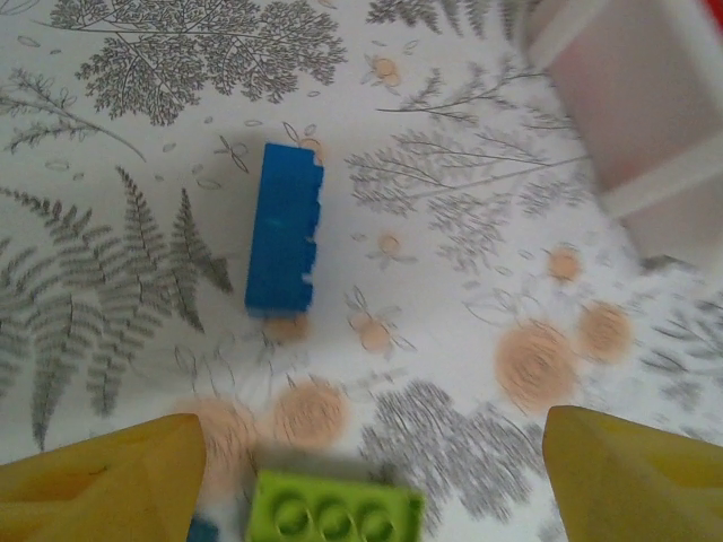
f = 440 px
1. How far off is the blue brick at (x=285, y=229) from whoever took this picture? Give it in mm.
Approx. 161 millimeters
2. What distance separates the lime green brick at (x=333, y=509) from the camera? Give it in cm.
Approx. 16.1 centimeters
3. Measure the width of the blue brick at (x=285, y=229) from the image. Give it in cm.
Approx. 2.3 centimeters
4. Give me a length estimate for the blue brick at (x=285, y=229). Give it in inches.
Approx. 2.6 inches
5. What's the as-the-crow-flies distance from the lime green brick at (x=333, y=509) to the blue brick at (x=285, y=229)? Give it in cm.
Approx. 10.5 centimeters
